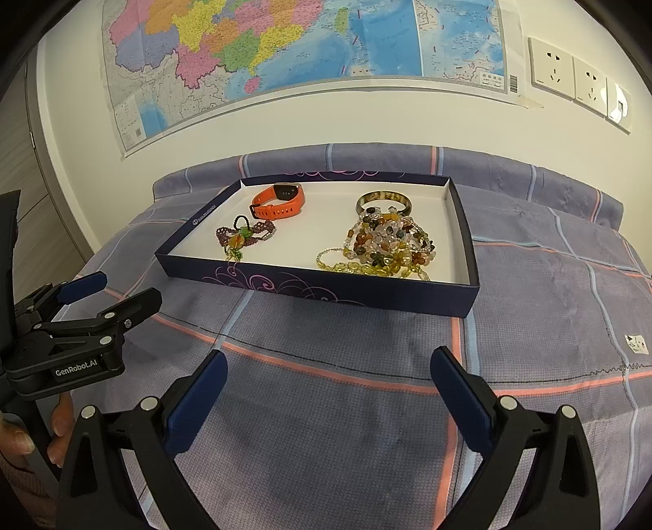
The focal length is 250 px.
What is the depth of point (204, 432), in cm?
11.9
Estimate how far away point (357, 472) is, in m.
0.098
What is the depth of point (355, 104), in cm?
31.1
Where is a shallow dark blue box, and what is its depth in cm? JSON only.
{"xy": [331, 194], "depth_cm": 30.8}
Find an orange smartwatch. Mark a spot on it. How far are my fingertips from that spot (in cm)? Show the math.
Where the fingertips would meet: pixel (329, 350), depth: about 12.9 cm
Orange smartwatch: pixel (286, 192), depth: about 30.6 cm
Ahead = object depth - fingertip depth = 30.6 - 12.9 = 17.7 cm
Right of the fingertips: about -5.5 cm
Down from the fingertips: about -15.3 cm
Straight-line distance = sqrt(ahead^2 + right^2 + down^2) = sqrt(17.7^2 + (-5.5)^2 + (-15.3)^2) = 24.0 cm
